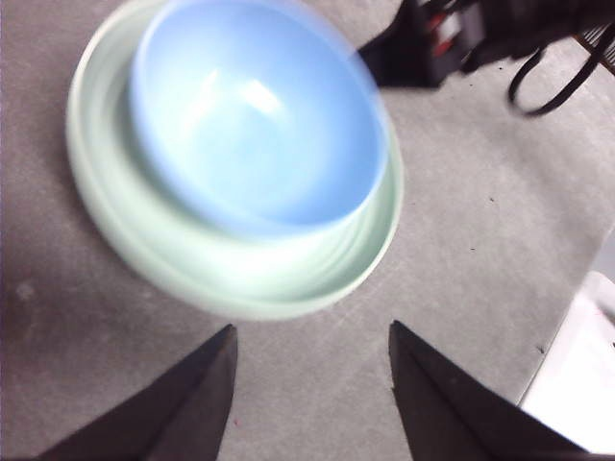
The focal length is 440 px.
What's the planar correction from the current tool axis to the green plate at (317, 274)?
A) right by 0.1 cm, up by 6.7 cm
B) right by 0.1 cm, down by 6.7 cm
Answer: B
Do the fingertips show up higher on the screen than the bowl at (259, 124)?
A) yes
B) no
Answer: B
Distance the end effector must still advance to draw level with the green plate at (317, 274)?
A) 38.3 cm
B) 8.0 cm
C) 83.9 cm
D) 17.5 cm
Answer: D
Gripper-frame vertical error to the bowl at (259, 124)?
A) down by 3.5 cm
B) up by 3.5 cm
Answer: B
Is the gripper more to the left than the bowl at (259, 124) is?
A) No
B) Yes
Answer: A
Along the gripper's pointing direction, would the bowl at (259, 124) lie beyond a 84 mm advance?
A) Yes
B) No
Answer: A
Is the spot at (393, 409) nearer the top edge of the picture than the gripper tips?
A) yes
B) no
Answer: B
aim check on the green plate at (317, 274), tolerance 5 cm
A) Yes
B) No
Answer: B
